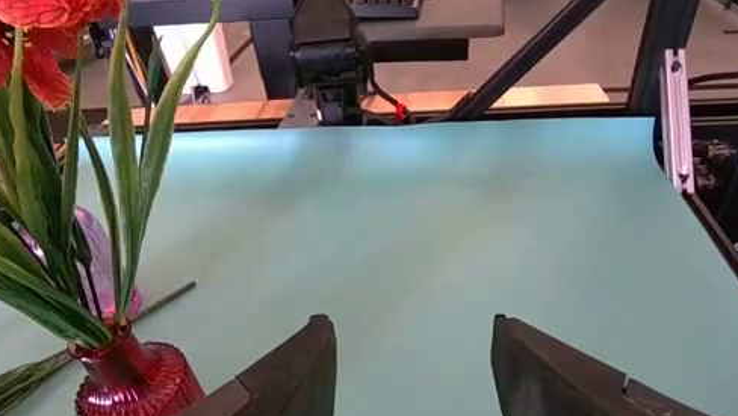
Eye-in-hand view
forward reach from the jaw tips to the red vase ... 11.6 cm
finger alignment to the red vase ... left by 13.0 cm; down by 9.7 cm
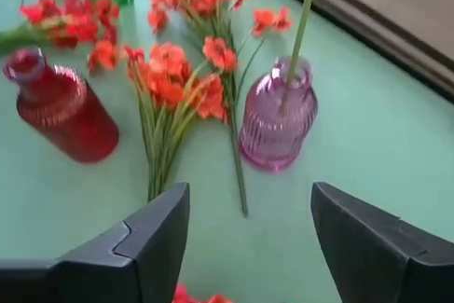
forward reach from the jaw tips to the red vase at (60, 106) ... 14.1 cm
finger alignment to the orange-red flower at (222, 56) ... left by 1.9 cm; up by 3.3 cm
